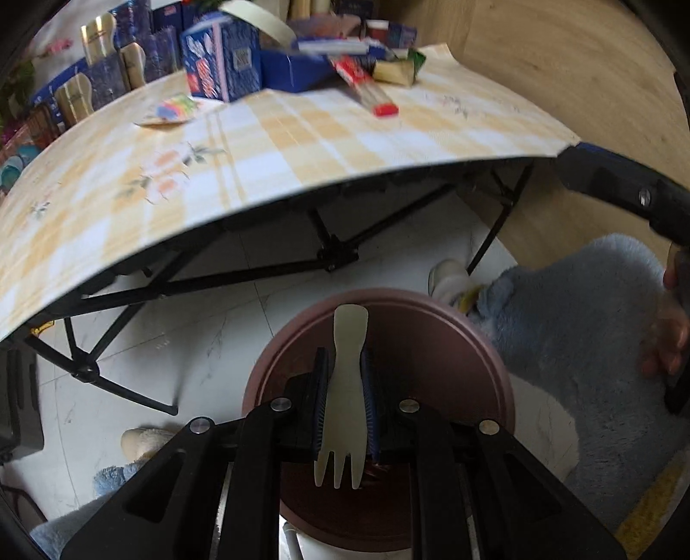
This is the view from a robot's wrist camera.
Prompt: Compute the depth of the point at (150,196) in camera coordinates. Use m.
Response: approx. 0.111 m

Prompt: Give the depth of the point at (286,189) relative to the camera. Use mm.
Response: approx. 115 mm

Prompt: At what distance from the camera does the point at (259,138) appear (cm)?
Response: approx. 14.3 cm

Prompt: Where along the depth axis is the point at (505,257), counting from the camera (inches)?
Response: approx. 29.9 in

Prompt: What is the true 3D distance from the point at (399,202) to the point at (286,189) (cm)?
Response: approx. 80.0 cm

